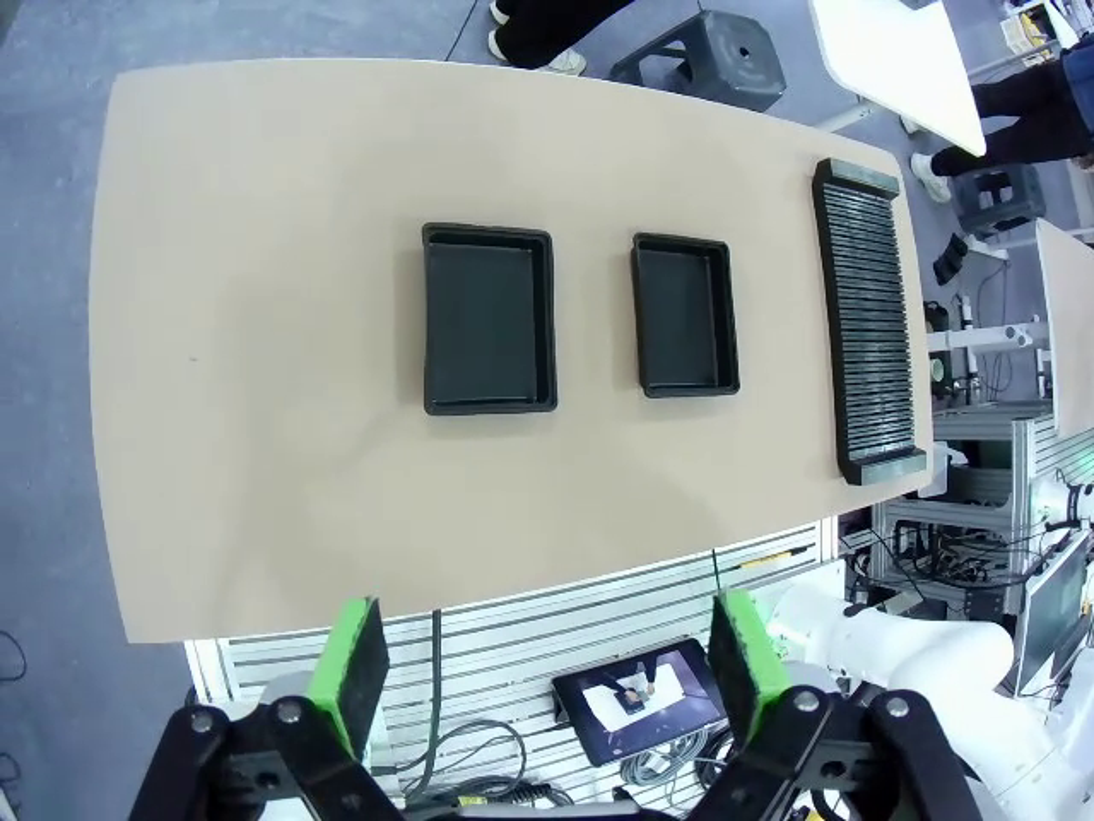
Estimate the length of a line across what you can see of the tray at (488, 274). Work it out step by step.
Physical size: about 12.9 cm
Edge pixels: (429, 320), (553, 318)
Size in pixels = sqrt((553 - 429)^2 + (320 - 318)^2) = 124 px
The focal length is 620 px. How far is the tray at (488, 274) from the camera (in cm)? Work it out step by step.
Depth = focal length * physical size / size in pixels = 620 * 12.9 / 124 = 64.5 cm
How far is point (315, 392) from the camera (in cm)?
56.8
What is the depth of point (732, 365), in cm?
72.7
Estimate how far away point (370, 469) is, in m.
0.590
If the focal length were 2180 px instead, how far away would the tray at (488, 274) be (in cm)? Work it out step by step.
Depth = focal length * physical size / size in pixels = 2180 * 12.9 / 124 = 226.8 cm
